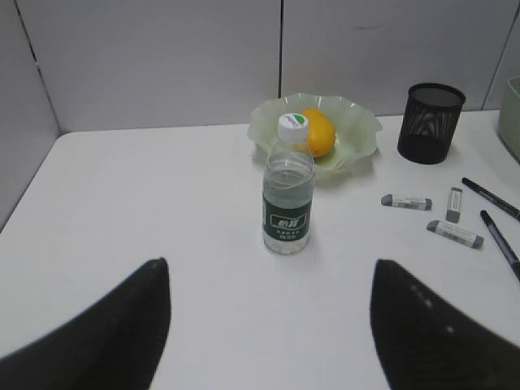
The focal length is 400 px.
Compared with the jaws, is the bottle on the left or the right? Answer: right
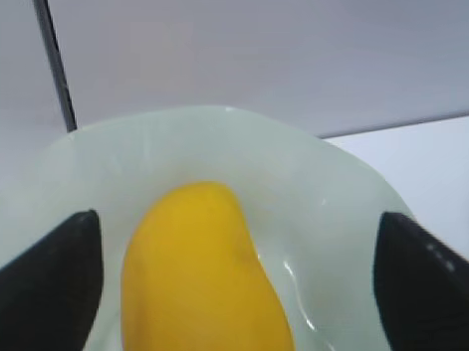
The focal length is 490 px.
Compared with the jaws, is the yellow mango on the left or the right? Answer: left
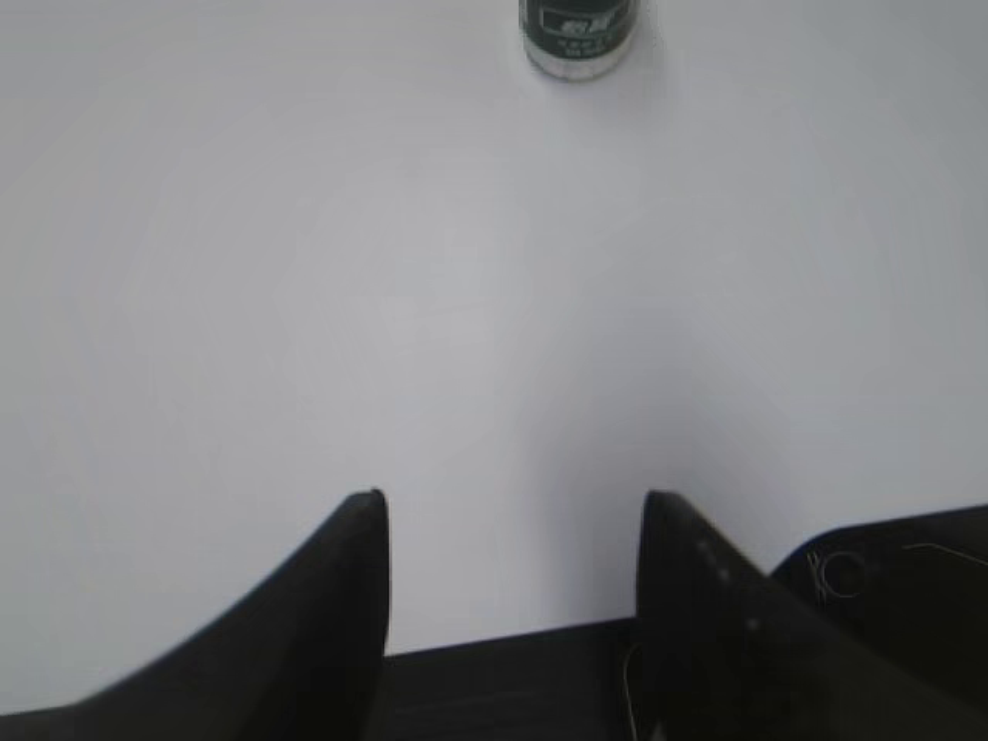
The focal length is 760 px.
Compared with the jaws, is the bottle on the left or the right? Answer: right
